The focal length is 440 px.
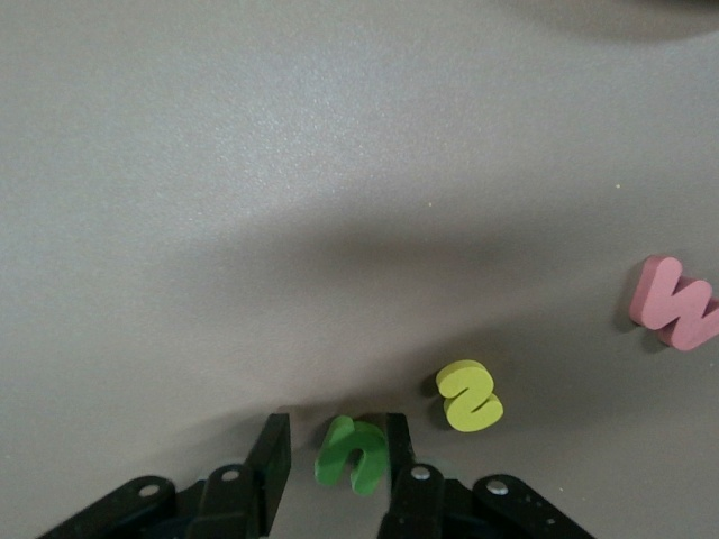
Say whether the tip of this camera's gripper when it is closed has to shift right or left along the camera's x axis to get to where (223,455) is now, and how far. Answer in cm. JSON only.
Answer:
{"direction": "left", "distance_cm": 4.2}

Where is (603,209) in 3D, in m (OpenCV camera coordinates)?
(0.083, -0.022, 0.149)

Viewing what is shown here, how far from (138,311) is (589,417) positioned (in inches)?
6.68

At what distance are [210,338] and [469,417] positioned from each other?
96 millimetres

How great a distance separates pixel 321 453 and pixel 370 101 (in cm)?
12.3

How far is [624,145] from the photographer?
0.477ft

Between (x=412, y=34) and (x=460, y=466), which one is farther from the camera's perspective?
(x=460, y=466)

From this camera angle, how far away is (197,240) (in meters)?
0.149

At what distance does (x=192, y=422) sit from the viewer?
16.1cm

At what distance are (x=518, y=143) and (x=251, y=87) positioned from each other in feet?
0.295

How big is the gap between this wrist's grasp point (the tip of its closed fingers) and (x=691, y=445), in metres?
0.136

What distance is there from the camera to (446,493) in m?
0.115

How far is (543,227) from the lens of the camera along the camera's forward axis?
15.0cm

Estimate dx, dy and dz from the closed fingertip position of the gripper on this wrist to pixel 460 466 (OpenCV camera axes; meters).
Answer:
(0.047, 0.011, 0.001)

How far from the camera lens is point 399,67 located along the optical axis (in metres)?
0.140

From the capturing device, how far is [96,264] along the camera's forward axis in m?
0.150

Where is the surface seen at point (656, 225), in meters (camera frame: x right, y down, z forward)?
(0.102, -0.017, 0.150)

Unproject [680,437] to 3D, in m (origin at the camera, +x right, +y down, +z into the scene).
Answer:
(0.121, 0.062, 0.164)

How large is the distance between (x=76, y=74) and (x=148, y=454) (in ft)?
0.443

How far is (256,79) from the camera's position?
14.0cm

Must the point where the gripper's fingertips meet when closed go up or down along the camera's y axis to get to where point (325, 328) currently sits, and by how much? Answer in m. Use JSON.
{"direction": "up", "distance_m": 0.043}

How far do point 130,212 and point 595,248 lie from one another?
161mm

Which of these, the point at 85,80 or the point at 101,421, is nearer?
the point at 85,80

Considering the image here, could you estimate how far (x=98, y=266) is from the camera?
150 millimetres
